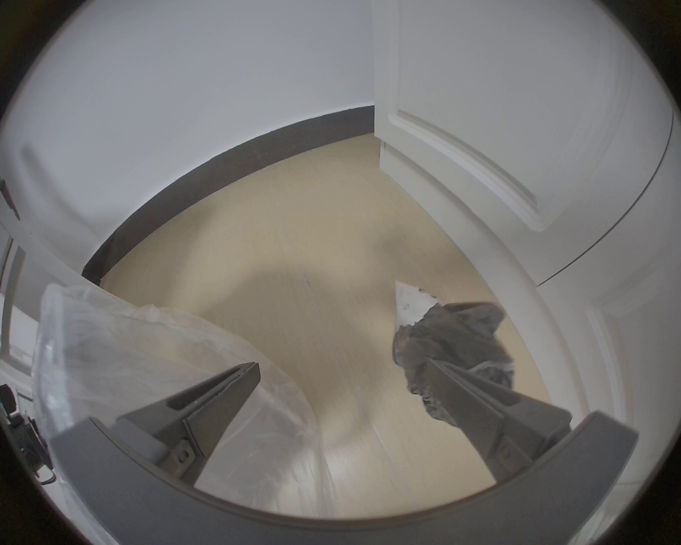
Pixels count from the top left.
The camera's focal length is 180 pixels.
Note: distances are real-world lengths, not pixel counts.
Judging from the image, how far is point 333,314 from point 349,211? Reply in plain English. Answer: It's about 206 millimetres.
How far does point 349,211 lie from the point of view of this shot? Reply in plain English. Answer: Depth: 355 millimetres.
What depth would a depth sensor at the camera report for point 343,267? Reply in plain English. Answer: Depth: 298 millimetres.
Work out how far point 195,358 is from point 440,312. Reply in plain English. Answer: Roughly 352 millimetres in a straight line.
Is point 440,312 set back farther from the camera than point 195,358? Answer: No.
